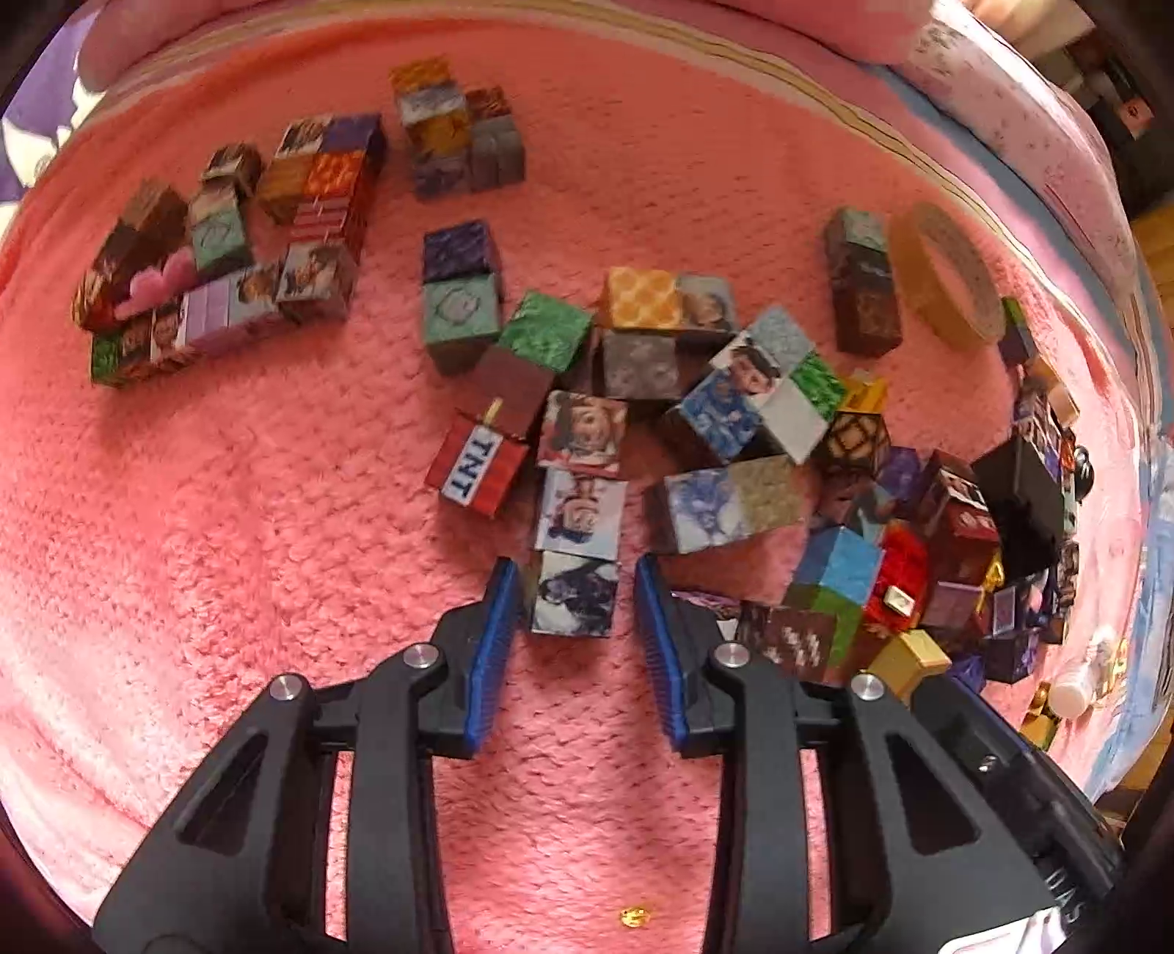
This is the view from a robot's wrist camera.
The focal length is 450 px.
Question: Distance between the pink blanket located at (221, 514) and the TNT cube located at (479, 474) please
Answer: Around 9.1 cm, point to point.

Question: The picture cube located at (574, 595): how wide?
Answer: Roughly 1.9 cm.

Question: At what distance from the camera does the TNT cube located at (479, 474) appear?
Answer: It's about 10.7 cm away.

